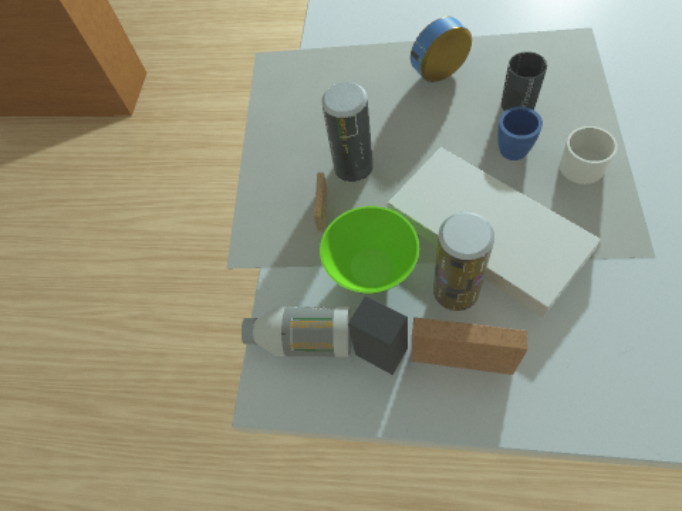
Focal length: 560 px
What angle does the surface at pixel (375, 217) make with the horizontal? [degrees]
64
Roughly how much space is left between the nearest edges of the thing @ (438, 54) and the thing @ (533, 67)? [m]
0.072
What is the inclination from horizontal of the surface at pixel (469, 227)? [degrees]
0
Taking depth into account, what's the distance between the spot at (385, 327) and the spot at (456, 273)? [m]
0.090
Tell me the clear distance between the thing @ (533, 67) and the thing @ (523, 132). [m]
0.031
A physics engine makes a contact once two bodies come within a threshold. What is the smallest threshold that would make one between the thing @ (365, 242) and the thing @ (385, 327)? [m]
0.021
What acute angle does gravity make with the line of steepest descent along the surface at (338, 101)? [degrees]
90
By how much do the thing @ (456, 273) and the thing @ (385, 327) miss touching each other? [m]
0.064
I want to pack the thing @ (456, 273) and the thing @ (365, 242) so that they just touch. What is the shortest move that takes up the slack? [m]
0.020
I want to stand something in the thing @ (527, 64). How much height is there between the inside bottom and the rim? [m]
0.068
